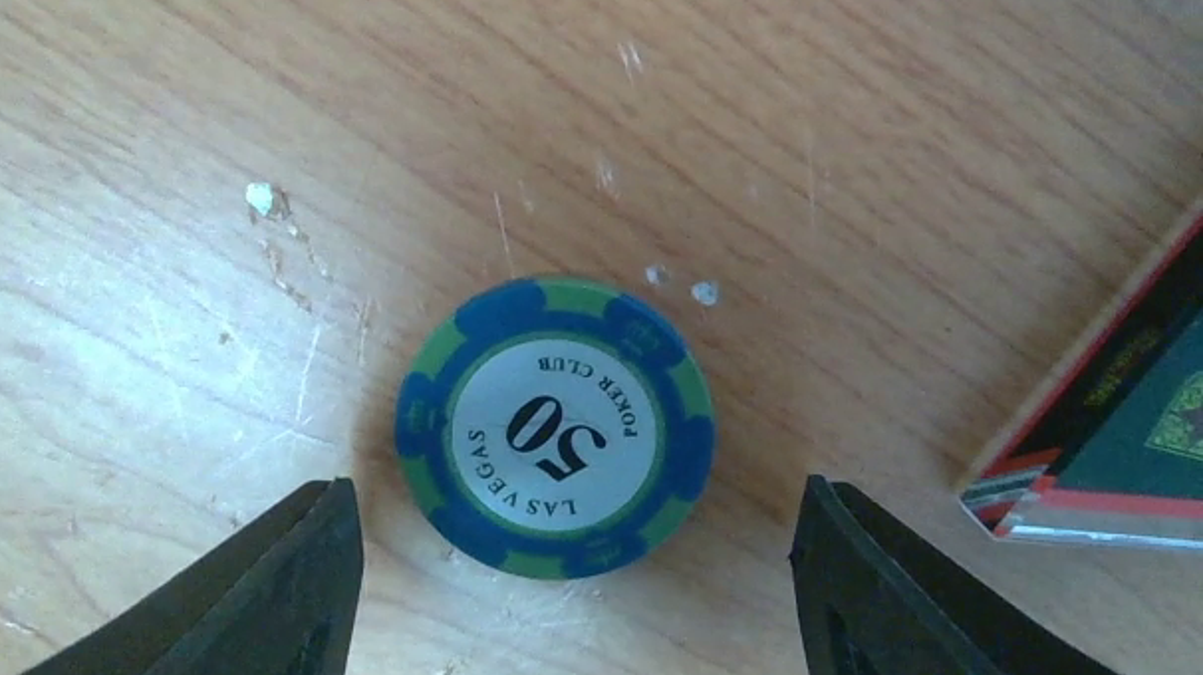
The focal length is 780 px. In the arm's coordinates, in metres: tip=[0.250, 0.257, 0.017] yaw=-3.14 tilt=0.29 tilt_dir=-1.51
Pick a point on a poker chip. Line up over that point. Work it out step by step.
Poker chip: pixel (554, 427)
Going straight down, the gripper lands at: (578, 506)
Error right in the picture: about -0.003 m
Error up in the picture: about 0.010 m
Picture right, in the arm's axes = (cos(yaw), sin(yaw)) = (cos(-3.14), sin(-3.14)) = (-1.000, -0.002)
Picture up, in the arm's axes = (-sin(yaw), cos(yaw)) = (0.002, -1.000)
Move = error right * picture right + error up * picture up = -0.003 * (-1.000, -0.002) + 0.010 * (0.002, -1.000) = (0.003, -0.010) m
New position = tip + move = (0.250, 0.257) + (0.003, -0.010) = (0.253, 0.247) m
Length of the move = sqrt(0.003^2 + (-0.010)^2) = 0.010 m
Already lined up (within 0.02 m)? 0.010 < 0.02, so yes
